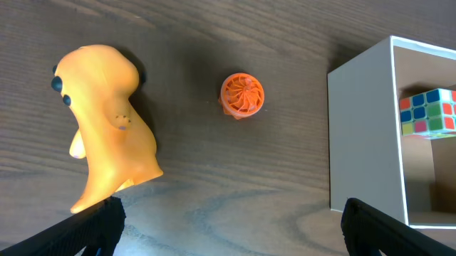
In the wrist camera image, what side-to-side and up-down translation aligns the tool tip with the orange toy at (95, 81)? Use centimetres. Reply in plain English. Depth aside, aligning with the orange toy at (95, 81) needs a move of 11 cm to the left and 2 cm up.
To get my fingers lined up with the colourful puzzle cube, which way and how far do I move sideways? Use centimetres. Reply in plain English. The TCP must translate sideways to align with the colourful puzzle cube, by 27 cm to the right.
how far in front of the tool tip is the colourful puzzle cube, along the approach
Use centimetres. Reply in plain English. To be level with the colourful puzzle cube, the gripper must still advance 22 cm.
